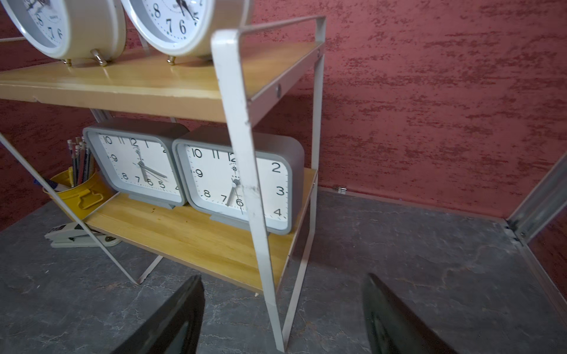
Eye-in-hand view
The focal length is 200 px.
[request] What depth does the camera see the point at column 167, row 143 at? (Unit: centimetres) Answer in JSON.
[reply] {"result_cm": 23.4}
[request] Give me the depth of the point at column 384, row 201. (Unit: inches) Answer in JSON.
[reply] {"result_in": 19.4}
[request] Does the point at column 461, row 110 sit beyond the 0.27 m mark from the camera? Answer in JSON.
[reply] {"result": true}
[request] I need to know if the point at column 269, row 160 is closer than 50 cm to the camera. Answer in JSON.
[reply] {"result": true}
